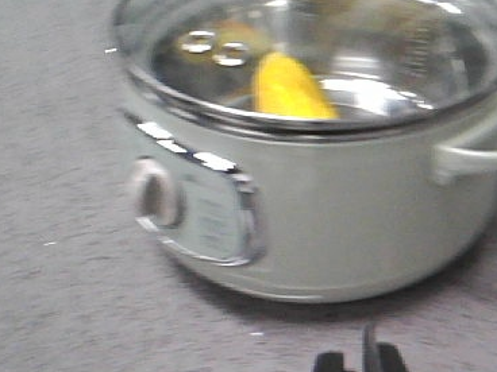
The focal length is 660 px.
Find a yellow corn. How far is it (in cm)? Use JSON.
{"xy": [289, 85], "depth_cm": 44.3}
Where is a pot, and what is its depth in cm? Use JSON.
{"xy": [324, 201], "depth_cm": 33.8}
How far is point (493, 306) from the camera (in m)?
0.42
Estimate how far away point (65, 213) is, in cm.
48.2
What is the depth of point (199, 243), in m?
0.37
